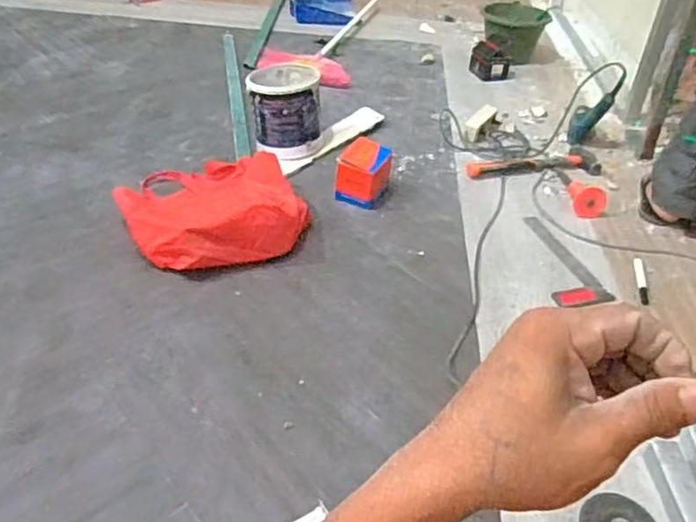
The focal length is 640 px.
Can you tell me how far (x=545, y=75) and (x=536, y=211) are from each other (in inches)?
34.22

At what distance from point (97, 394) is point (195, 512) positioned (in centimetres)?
26.6

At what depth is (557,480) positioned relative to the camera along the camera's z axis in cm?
28.0

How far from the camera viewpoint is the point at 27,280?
1192mm

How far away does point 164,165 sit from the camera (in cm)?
151.0

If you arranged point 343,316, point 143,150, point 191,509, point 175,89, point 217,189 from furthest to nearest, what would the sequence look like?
1. point 175,89
2. point 143,150
3. point 217,189
4. point 343,316
5. point 191,509

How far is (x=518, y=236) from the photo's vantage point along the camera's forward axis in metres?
1.392

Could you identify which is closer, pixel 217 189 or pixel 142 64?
pixel 217 189

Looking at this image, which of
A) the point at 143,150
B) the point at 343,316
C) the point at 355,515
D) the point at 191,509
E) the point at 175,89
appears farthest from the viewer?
the point at 175,89

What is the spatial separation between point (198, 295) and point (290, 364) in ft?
0.768

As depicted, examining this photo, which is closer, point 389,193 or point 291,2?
point 389,193

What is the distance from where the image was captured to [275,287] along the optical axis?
48.27 inches

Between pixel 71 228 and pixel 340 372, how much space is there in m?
0.654

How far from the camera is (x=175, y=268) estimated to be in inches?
47.12

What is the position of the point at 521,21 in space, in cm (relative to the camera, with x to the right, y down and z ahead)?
(56.9, -78.7, 205.6)

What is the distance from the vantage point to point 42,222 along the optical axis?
1.320m

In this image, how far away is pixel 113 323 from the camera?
44.17 inches

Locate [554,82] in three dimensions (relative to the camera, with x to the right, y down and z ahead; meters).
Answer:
(0.700, -0.604, 2.129)

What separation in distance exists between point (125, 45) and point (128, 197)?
1019 millimetres

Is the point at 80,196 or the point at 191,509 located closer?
the point at 191,509

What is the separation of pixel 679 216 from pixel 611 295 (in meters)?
0.356

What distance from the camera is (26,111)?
5.598 feet

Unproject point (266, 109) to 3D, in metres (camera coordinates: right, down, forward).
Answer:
(-0.194, -0.362, 1.502)
